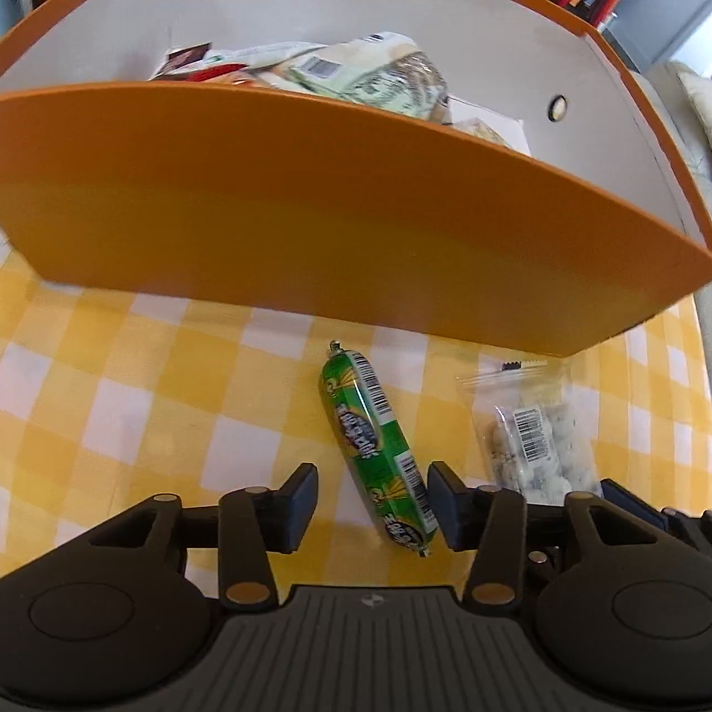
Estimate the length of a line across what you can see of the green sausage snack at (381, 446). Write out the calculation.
Physical size ≈ 2.4 cm
Edge pixels: (347, 462), (404, 436)
Apparent size = √((404 - 347)² + (462 - 436)²) = 63 px
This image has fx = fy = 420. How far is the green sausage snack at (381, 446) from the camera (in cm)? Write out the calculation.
Distance from the camera = focal length · physical size / apparent size = 420 · 2.4 / 63 = 16.0 cm
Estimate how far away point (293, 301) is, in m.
0.171
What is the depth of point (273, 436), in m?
0.166
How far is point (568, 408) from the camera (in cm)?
19.9
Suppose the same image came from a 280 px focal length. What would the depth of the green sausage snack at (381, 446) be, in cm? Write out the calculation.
Distance from the camera = focal length · physical size / apparent size = 280 · 2.4 / 63 = 10.7 cm
